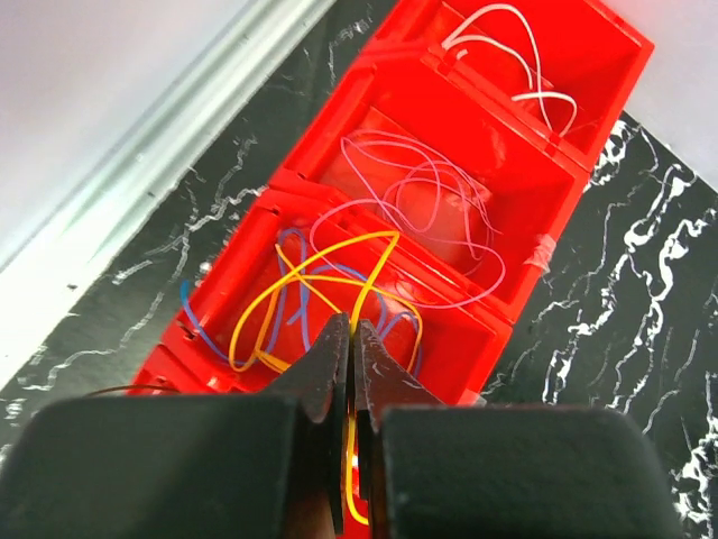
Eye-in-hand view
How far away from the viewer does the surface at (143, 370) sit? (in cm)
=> 25.9 cm
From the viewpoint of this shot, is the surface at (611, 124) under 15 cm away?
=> no
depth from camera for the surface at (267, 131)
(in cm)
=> 32.9 cm
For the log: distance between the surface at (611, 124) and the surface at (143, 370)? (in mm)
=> 351 mm
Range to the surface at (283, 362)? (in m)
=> 0.307 m
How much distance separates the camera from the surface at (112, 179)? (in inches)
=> 13.4 in
